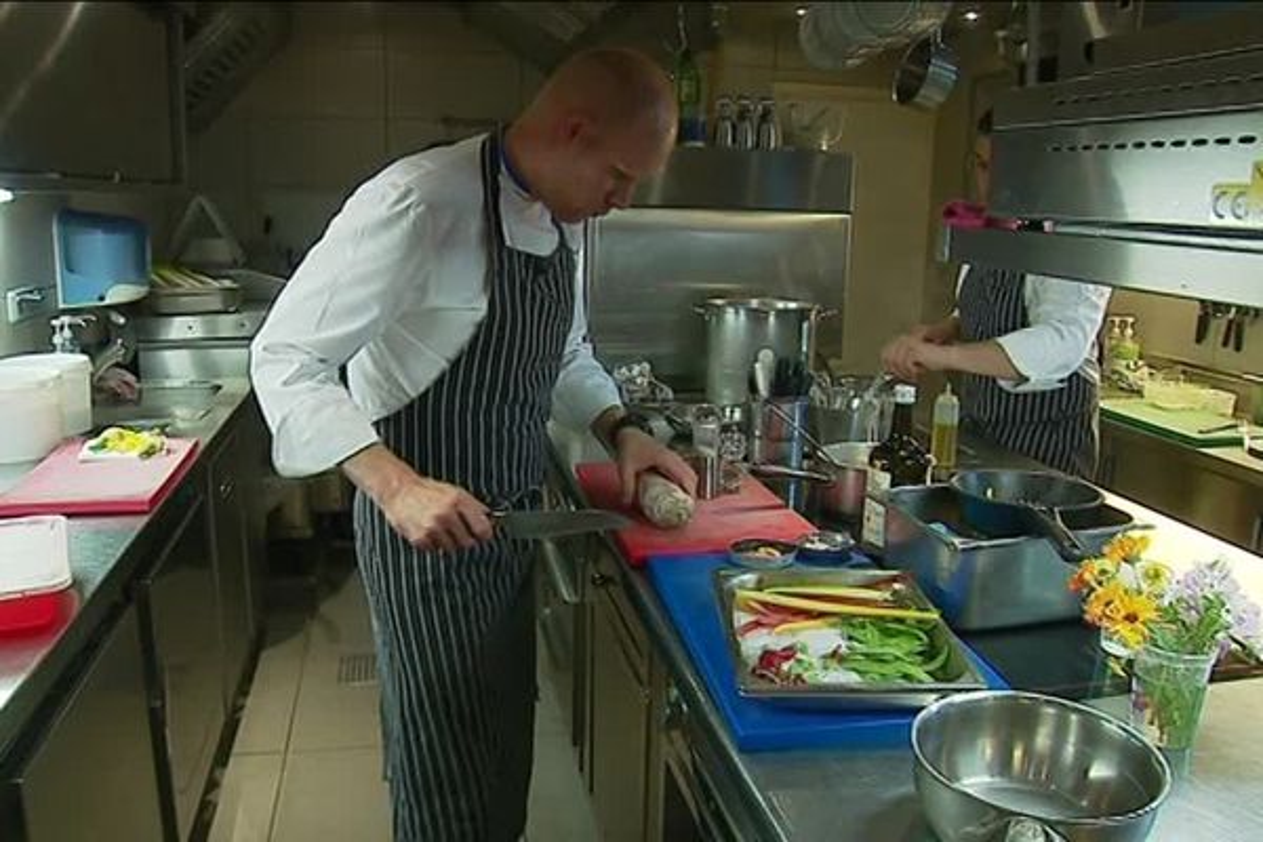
Q: Wider than 0.2 m? I mean the dark vinegar bottle at column 893, row 468. Reply YES or NO.
A: NO
Q: Out of the large stainless steel pot at column 750, row 337 and the metal baking tray at column 843, row 691, which is closer in?
A: the metal baking tray
Q: How far do you reckon the metal pan at column 1026, row 506 is from the chef's knife at column 558, row 523? Give it in metres.
A: 0.62 m
Q: Which one is closer up, the metal pan at column 1026, row 506 or the dark vinegar bottle at column 893, row 468?
A: the metal pan
